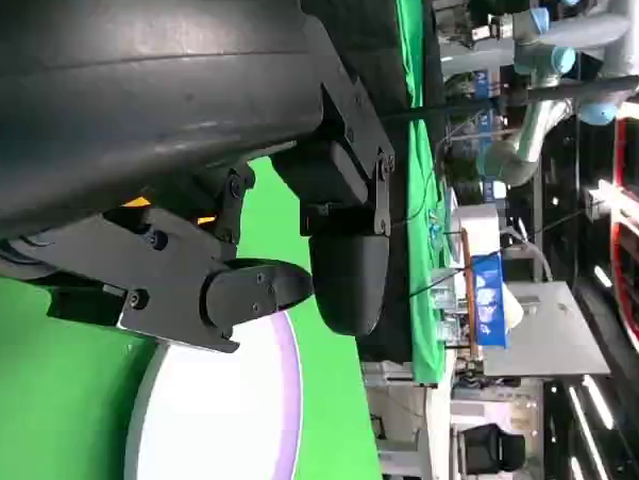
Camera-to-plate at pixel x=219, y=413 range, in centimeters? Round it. around 30 centimetres
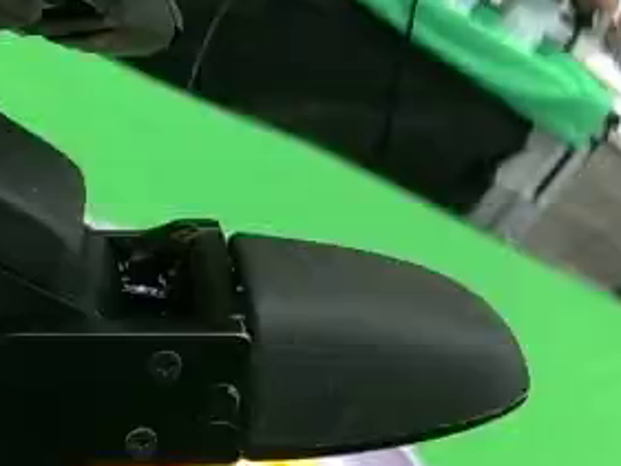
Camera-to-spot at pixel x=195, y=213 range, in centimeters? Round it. around 40 centimetres
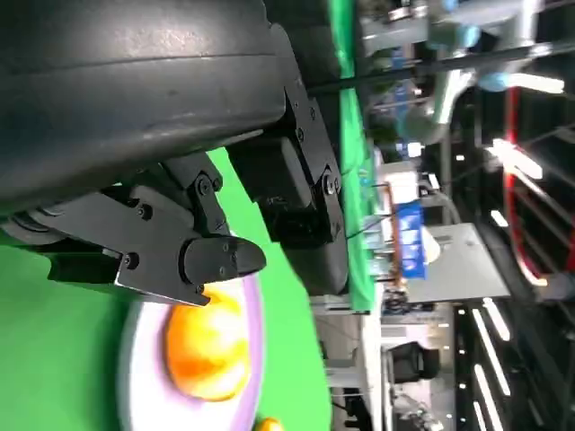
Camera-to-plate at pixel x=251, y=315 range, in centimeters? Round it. around 37 centimetres
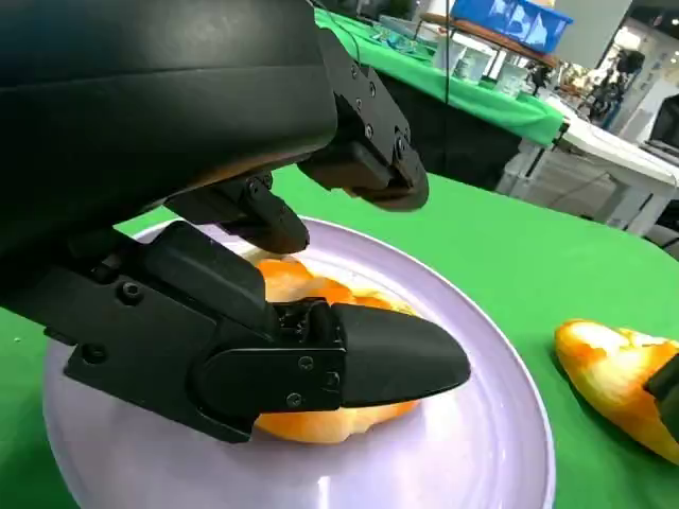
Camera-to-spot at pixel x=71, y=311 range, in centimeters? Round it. around 8 centimetres
